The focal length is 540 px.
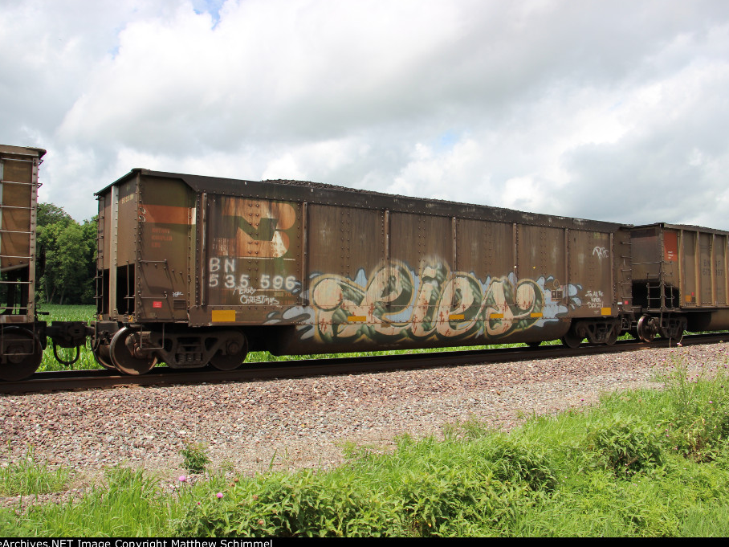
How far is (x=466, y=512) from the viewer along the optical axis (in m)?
3.81

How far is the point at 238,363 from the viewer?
32.6 feet

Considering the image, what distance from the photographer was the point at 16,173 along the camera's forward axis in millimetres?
8242

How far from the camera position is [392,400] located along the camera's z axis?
24.8ft

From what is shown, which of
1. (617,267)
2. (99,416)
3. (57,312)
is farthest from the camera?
(57,312)

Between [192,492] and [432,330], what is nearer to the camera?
[192,492]

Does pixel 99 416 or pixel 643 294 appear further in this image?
pixel 643 294

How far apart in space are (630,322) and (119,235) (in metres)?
14.1

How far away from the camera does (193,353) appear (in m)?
9.48

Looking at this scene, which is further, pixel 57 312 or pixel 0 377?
pixel 57 312

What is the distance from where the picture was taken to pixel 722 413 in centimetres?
575

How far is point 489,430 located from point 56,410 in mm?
5025

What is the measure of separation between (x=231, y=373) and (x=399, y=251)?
433 cm

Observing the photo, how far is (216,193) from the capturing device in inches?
381

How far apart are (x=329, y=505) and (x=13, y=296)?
7.47 meters

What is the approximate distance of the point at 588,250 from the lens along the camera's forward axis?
14958mm

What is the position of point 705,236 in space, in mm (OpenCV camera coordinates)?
(11344, -1230, 18033)

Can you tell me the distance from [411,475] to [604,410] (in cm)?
390

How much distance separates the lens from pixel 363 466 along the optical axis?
4562 mm

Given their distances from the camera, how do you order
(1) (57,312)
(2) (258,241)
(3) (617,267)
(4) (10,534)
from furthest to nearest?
(1) (57,312), (3) (617,267), (2) (258,241), (4) (10,534)

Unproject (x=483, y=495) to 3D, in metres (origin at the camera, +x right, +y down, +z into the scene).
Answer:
(0.86, 1.60, 3.91)

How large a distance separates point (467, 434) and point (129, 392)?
4727mm

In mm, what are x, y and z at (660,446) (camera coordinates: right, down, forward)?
(2702, 1584, 4953)
